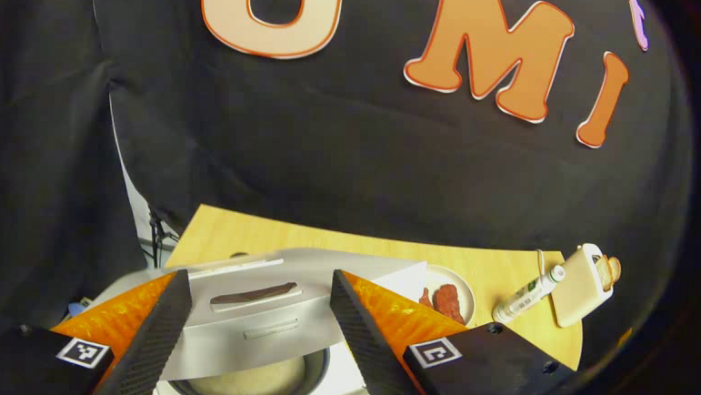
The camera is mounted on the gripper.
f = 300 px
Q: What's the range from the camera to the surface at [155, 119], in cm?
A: Around 54.3 cm.
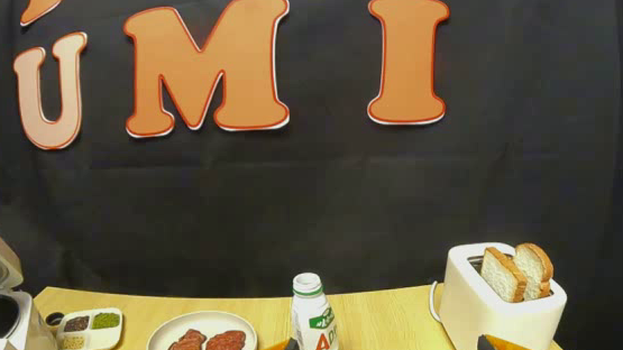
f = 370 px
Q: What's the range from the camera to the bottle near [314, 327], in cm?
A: Around 41.5 cm.
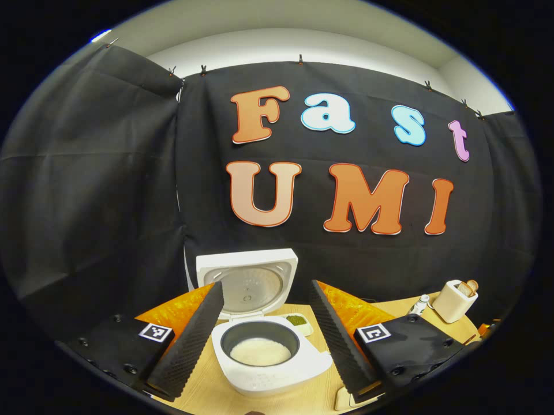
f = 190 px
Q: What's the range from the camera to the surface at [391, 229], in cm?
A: Around 64.3 cm.
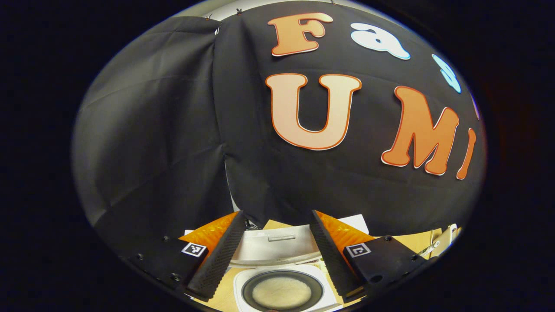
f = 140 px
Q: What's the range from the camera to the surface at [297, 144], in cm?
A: Around 46.2 cm.
